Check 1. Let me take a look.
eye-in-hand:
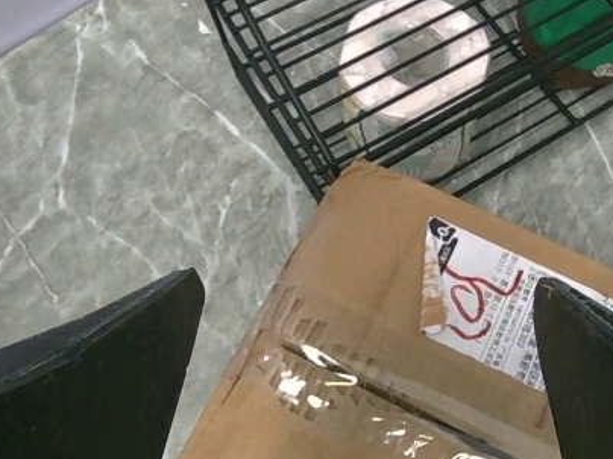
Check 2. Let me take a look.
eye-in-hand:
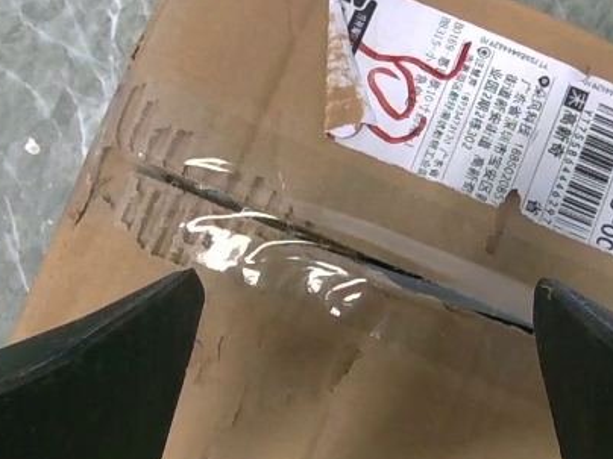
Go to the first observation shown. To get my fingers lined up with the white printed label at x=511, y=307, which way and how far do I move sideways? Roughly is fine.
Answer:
Best guess: 58 mm to the right.
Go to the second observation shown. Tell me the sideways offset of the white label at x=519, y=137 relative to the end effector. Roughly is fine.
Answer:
For the white label at x=519, y=137: 45 mm to the right.
